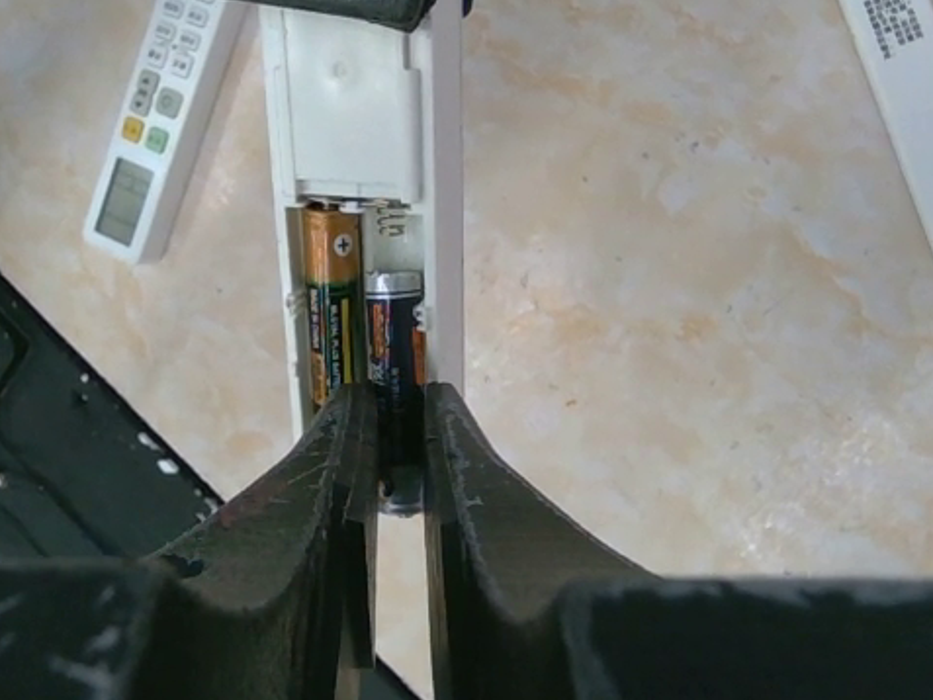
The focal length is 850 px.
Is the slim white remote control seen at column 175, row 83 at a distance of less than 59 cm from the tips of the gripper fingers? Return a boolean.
True
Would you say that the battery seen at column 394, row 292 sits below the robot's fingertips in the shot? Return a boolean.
False.
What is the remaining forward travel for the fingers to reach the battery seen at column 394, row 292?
It's 1.0 cm.
